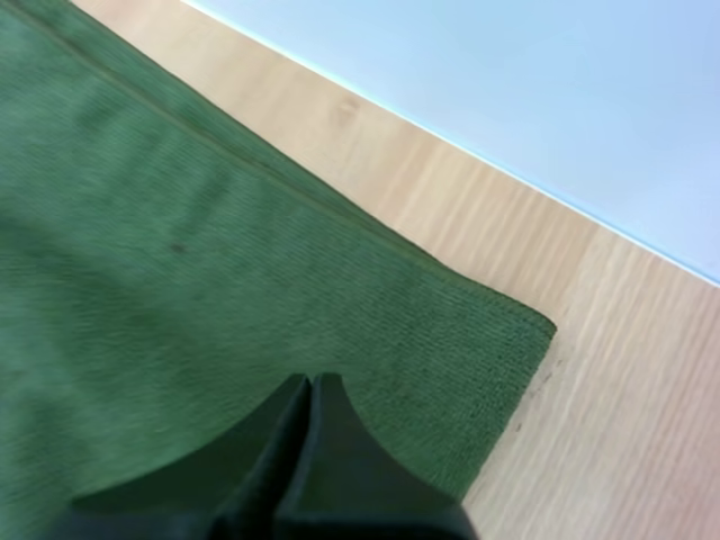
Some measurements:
camera range to the spot at pixel x=477, y=398	17.2 centimeters
the spot at pixel x=281, y=271 depth	19.0 centimeters
real distance the spot at pixel x=281, y=271 to the spot at pixel x=629, y=442	15.5 centimeters
range to the spot at pixel x=439, y=133	20.5 centimeters
closest between the spot at pixel x=629, y=442 and the spot at pixel x=631, y=111	the spot at pixel x=629, y=442
the spot at pixel x=458, y=244 z-depth	19.2 centimeters
estimated depth of the spot at pixel x=330, y=468	6.5 centimeters
